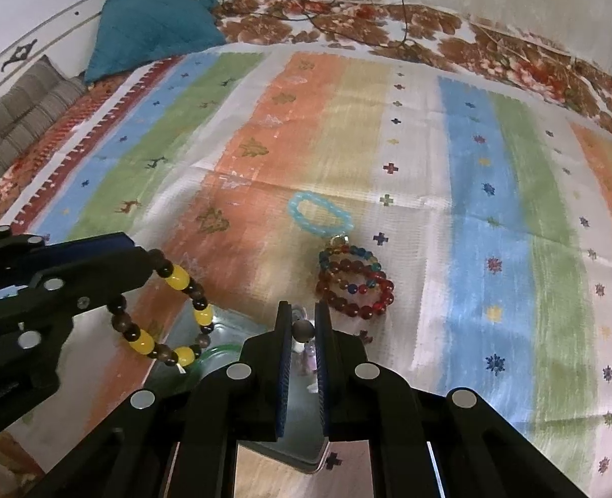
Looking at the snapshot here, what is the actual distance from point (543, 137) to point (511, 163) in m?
0.163

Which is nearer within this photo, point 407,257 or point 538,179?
point 407,257

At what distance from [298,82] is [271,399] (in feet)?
1.830

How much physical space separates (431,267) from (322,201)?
145 mm

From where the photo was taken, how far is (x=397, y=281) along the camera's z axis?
0.300m

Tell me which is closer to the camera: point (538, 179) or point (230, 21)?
point (538, 179)

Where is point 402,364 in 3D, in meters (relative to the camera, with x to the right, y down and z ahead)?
(0.085, 0.103, 0.252)

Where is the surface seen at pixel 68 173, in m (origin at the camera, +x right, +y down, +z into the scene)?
(-0.425, -0.130, 0.423)

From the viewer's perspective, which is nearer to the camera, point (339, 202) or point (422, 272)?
point (422, 272)

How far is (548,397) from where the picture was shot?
216 mm

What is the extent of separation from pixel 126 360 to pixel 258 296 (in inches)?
5.90

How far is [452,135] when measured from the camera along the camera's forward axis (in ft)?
1.387

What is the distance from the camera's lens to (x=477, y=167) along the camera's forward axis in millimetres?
384

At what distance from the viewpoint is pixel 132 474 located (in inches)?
1.68

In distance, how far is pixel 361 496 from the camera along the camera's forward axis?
0.187m

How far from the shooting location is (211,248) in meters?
0.326

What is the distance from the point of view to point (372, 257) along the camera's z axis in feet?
1.035

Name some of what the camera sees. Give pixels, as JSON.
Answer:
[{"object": "green bangle", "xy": [220, 349]}, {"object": "striped cushion", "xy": [21, 121]}, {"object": "metal tin", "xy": [283, 446]}]
